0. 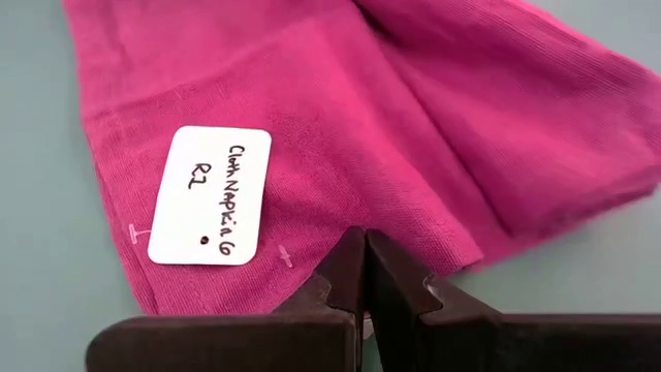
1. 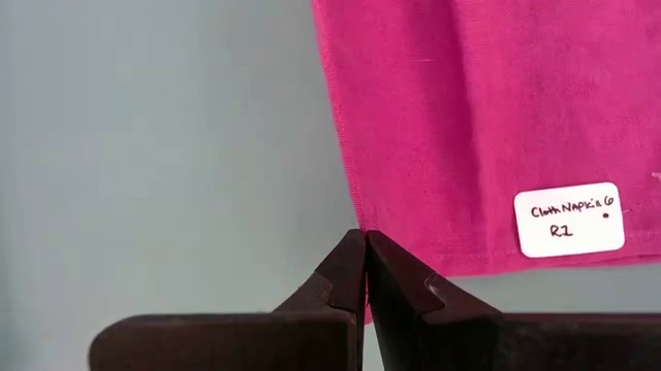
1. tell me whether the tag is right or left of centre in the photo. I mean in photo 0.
left
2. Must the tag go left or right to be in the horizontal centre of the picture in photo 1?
left
